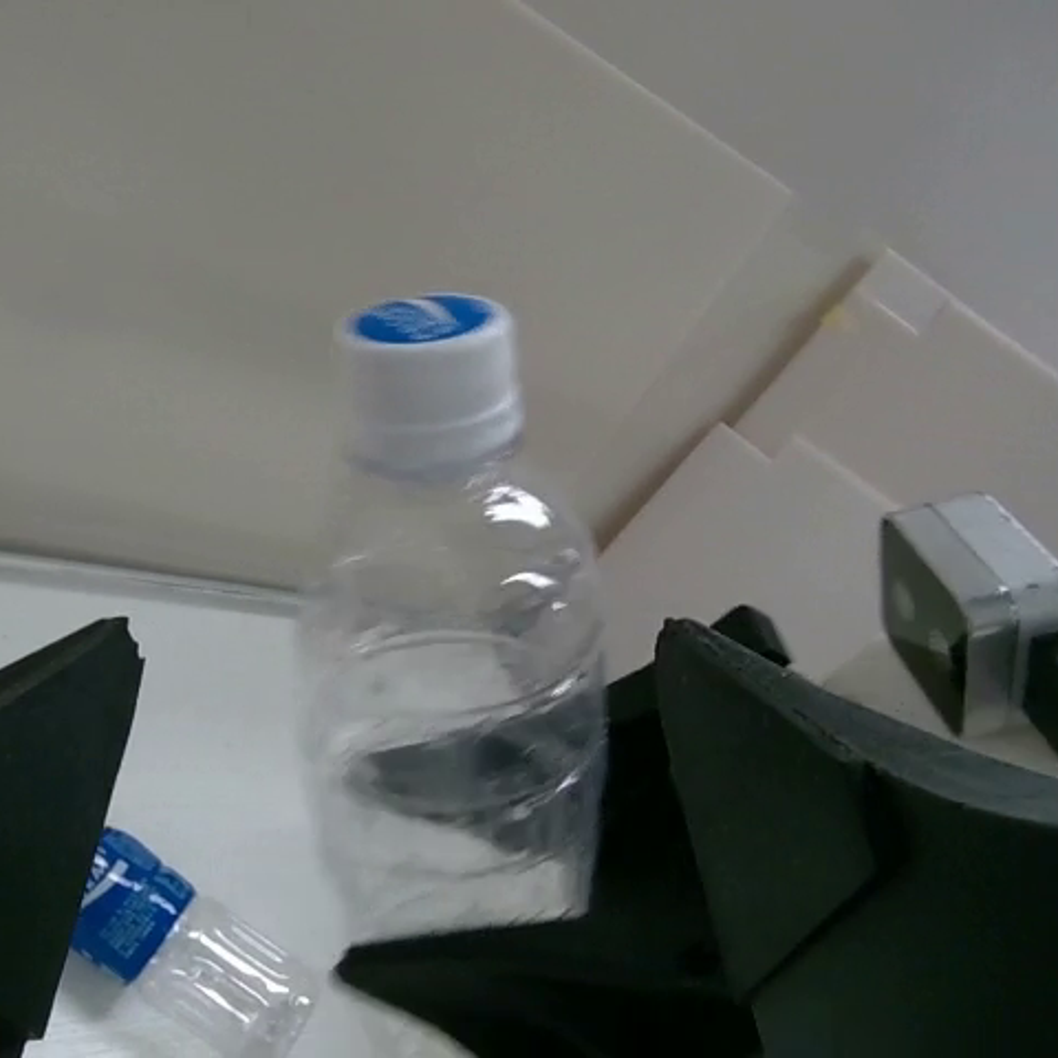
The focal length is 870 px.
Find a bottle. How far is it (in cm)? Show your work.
Pixel: (164, 937)
Edges: (150, 1003), (222, 906)
Size in the image = sqrt((222 - 150)^2 + (1003 - 906)^2) = 121 px
Actual size: about 7.3 cm
Distance = focal length * actual size / size in the image = 870 * 7.3 / 121 = 52.5 cm
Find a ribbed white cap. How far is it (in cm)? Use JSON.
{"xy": [428, 362], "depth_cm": 13.8}
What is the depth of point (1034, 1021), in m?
0.06
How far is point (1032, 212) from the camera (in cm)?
88.8
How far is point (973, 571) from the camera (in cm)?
17.8
